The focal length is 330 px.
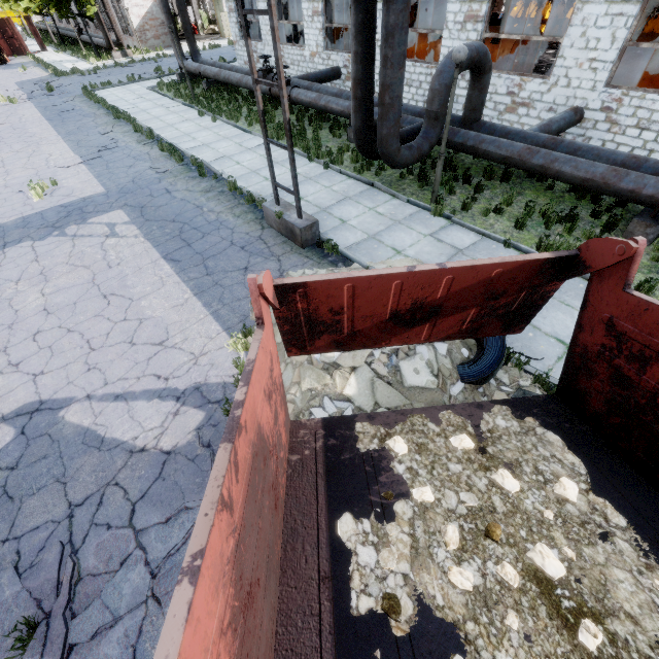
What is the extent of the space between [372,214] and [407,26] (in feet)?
12.9

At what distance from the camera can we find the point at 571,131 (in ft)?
36.4

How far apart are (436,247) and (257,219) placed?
5.00 m

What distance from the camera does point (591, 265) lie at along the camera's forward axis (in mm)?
2947

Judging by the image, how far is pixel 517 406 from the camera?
3.54 m

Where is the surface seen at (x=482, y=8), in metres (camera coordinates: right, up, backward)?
(5.25, 11.00, -11.30)

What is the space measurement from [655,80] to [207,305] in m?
16.1

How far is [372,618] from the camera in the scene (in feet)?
6.68

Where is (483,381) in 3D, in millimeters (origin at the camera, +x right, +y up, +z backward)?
(2334, -788, -4996)

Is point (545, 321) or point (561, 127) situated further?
point (561, 127)

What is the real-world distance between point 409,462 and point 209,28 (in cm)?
5593

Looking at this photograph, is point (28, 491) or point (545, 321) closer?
point (28, 491)

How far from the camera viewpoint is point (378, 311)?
3.55 m

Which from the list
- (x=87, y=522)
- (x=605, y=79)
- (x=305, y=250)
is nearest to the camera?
(x=87, y=522)

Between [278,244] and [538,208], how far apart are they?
711 centimetres

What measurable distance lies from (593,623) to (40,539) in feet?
19.2

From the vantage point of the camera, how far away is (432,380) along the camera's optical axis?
4777mm

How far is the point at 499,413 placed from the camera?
343cm

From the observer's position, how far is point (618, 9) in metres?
9.02

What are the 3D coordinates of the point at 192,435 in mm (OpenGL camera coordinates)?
(-2105, -1617, -5047)

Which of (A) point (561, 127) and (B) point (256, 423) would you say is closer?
(B) point (256, 423)

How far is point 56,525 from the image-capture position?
4.37 metres

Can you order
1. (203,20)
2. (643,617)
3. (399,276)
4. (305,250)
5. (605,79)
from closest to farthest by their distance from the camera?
(643,617), (399,276), (305,250), (605,79), (203,20)
